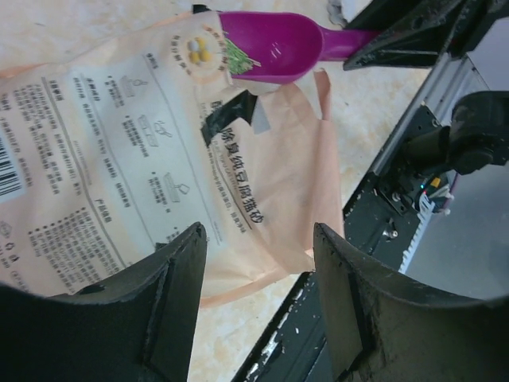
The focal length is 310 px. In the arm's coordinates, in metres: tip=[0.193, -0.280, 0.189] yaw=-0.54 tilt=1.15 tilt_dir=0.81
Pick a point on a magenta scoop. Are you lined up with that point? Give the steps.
Magenta scoop: at (287, 43)
Where the gripper would land if lowered straight down: (184, 248)
Gap right in the image ≈ 0.064 m
Gap up in the image ≈ 0.183 m
Image right, in the arm's axes = (cos(yaw), sin(yaw)) = (cos(-0.54), sin(-0.54)) = (0.858, -0.514)
Image up, in the arm's axes = (-sin(yaw), cos(yaw)) = (0.514, 0.858)
Move = gap right × image right + gap up × image up = 0.064 × (0.858, -0.514) + 0.183 × (0.514, 0.858) = (0.149, 0.124) m
Target = tip + move = (0.193, -0.280) + (0.149, 0.124) = (0.342, -0.156) m
Distance to move = √(0.149² + 0.124²) = 0.194 m
Lined up (within 0.02 m)? 0.194 ≥ 0.02, so no
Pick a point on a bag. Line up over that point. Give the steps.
Bag: at (128, 143)
Where the gripper would land if lowered straight down: (184, 248)
Gap right in the image ≈ -0.061 m
Gap up in the image ≈ 0.067 m
Image right, in the arm's axes = (cos(yaw), sin(yaw)) = (cos(-0.54), sin(-0.54)) = (0.858, -0.514)
Image up, in the arm's axes = (-sin(yaw), cos(yaw)) = (0.514, 0.858)
Move = gap right × image right + gap up × image up = -0.061 × (0.858, -0.514) + 0.067 × (0.514, 0.858) = (-0.018, 0.089) m
Target = tip + move = (0.193, -0.280) + (-0.018, 0.089) = (0.175, -0.191) m
Distance to move = √((-0.018)² + 0.089²) = 0.091 m
Already lined up (within 0.02 m)? 0.091 ≥ 0.02, so no
